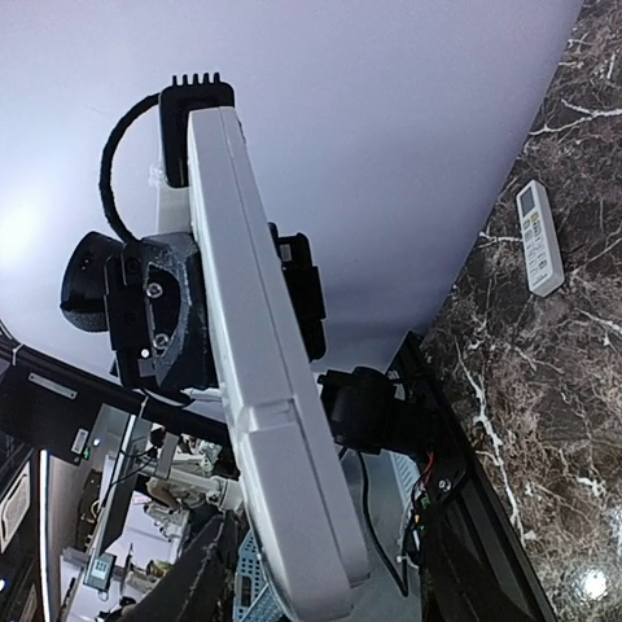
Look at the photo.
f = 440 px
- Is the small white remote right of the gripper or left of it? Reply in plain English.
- In this image, the small white remote sits on the gripper's right.
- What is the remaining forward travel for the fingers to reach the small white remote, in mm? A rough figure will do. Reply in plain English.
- Counting only the direction the gripper points, the small white remote is ahead of the jaw tips by 321 mm.
